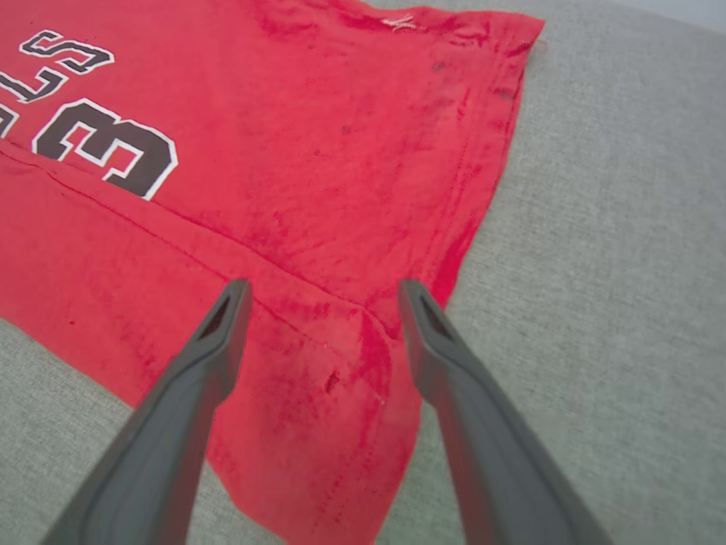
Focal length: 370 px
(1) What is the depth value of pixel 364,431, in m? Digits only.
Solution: 0.137
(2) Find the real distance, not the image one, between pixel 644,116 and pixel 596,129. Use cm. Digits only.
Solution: 3.3
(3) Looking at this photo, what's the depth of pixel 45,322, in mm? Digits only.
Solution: 144
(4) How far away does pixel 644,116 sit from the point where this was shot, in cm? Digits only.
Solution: 21.1
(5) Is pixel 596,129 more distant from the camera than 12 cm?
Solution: Yes.
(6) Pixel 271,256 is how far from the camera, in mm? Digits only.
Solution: 159
